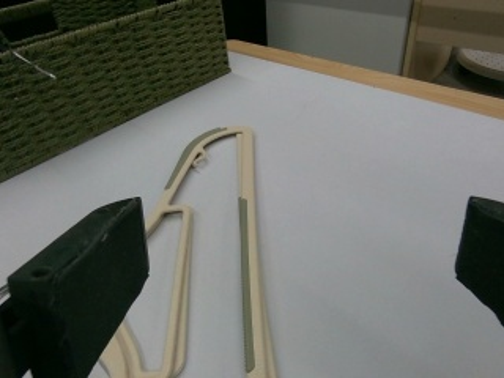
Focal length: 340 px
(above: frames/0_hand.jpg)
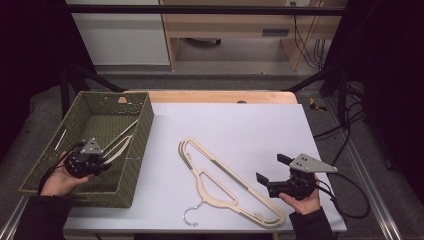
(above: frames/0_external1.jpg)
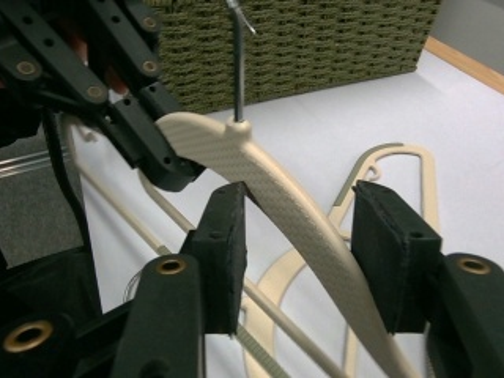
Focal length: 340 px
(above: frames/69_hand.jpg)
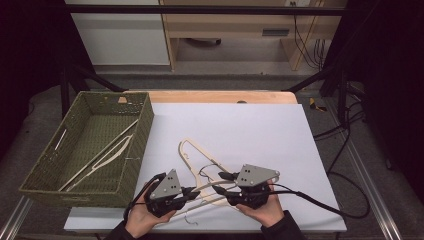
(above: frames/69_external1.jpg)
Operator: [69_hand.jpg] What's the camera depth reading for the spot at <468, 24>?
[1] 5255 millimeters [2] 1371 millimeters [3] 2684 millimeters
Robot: 2
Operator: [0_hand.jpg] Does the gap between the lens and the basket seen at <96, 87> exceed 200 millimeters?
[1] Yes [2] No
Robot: 1
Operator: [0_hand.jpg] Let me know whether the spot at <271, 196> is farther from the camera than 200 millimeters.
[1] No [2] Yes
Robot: 2
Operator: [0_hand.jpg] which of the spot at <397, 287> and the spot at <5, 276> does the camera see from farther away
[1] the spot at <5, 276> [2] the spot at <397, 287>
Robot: 1
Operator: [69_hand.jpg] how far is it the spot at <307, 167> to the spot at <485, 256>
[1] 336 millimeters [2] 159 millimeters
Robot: 2
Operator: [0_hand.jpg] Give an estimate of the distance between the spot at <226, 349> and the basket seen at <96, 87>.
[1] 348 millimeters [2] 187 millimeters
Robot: 1
